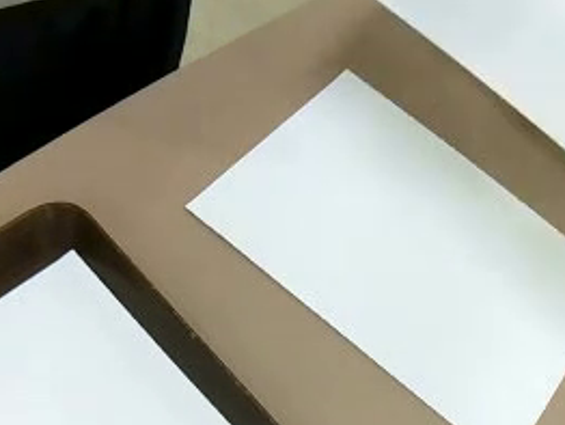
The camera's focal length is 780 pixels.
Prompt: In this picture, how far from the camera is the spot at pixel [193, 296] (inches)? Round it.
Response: 21

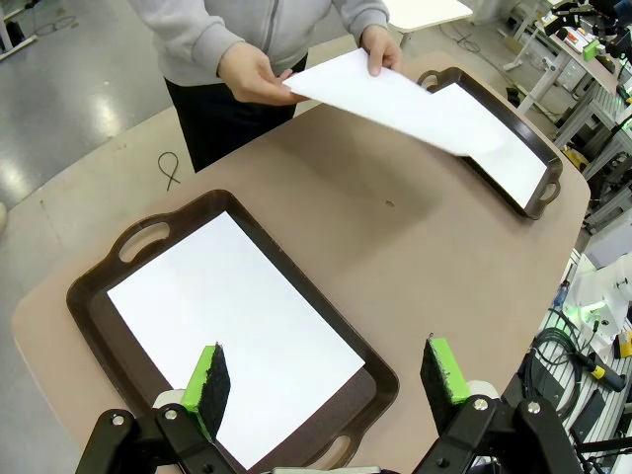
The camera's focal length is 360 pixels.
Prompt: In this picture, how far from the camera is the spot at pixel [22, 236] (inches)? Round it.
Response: 50

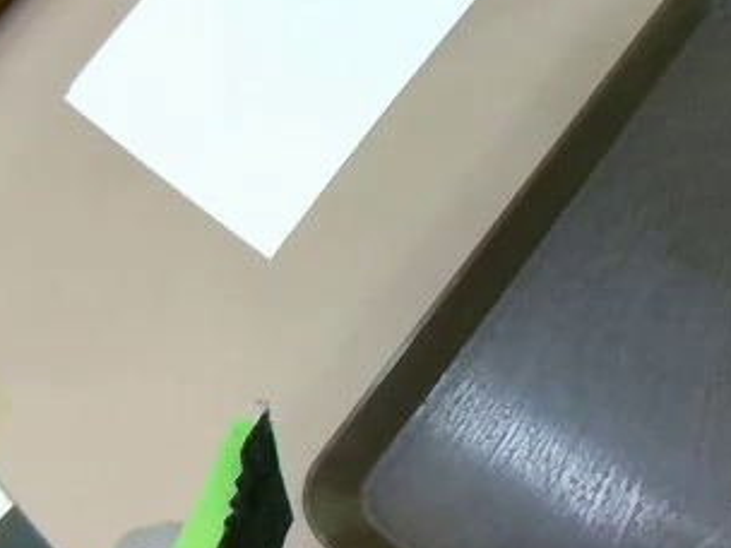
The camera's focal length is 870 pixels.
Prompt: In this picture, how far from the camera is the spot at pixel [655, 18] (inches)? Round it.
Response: 17

